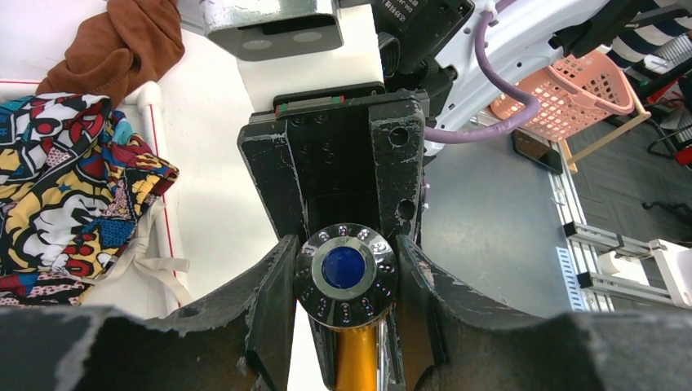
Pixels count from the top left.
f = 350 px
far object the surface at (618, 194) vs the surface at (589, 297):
The surface at (618, 194)
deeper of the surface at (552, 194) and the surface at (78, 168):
The surface at (552, 194)
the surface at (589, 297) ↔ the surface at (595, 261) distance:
10 cm
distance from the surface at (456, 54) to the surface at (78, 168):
40 cm
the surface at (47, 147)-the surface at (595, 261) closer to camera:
The surface at (47, 147)
